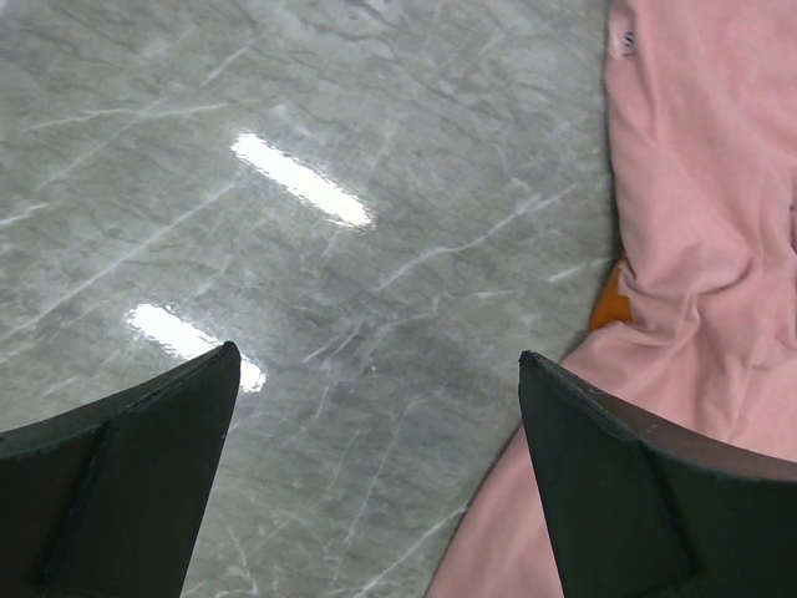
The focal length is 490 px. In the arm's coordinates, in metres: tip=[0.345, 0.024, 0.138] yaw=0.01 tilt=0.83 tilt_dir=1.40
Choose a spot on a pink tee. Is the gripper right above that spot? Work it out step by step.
Pink tee: pixel (710, 212)
Where the gripper would land: (344, 317)
Gap right in the image ≈ 0.206 m
Gap up in the image ≈ 0.062 m
Image right, in the arm's axes = (cos(yaw), sin(yaw)) = (cos(0.01), sin(0.01)) = (1.000, 0.010)
Image up, in the arm's axes = (-sin(yaw), cos(yaw)) = (-0.010, 1.000)
Move = gap right × image right + gap up × image up = 0.206 × (1.000, 0.010) + 0.062 × (-0.010, 1.000) = (0.205, 0.064) m
Goal = tip + move = (0.345, 0.024) + (0.205, 0.064) = (0.550, 0.088) m
Length of the move = √(0.205² + 0.064²) = 0.215 m
Lined up (within 0.02 m)? 0.215 ≥ 0.02, so no
